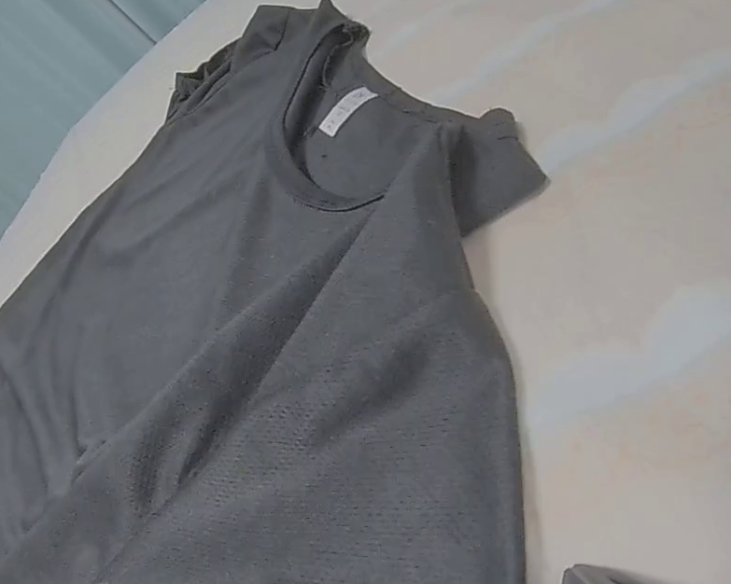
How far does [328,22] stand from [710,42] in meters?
0.235

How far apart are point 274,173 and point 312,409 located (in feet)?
0.458

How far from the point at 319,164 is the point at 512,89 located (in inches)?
3.59

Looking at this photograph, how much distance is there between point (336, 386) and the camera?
13.3 centimetres

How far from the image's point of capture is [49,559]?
0.529ft

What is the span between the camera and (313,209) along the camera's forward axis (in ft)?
0.654

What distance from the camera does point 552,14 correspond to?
0.197 meters

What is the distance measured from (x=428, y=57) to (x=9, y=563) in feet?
1.052

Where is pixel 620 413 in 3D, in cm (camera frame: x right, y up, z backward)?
(5.6, -2.5, -9.6)

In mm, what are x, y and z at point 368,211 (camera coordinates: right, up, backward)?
(1, 29, -176)

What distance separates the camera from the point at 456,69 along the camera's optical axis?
21.1 centimetres

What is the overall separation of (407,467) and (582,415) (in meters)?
0.042

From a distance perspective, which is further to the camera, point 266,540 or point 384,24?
point 384,24

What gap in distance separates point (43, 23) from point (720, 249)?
6.528 feet

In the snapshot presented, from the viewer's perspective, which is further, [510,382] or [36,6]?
[36,6]

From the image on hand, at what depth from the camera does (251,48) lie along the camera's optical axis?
1.249 feet

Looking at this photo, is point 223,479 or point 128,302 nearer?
point 223,479

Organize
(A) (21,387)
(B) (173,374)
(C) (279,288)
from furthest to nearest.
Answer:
(A) (21,387) → (B) (173,374) → (C) (279,288)

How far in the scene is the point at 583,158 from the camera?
5.60 inches

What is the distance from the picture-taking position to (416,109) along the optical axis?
205 mm

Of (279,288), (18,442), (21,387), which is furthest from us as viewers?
(21,387)

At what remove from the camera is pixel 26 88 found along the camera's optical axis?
5.052 ft

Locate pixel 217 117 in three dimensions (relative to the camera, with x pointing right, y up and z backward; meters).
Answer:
(-0.111, 0.135, -0.352)
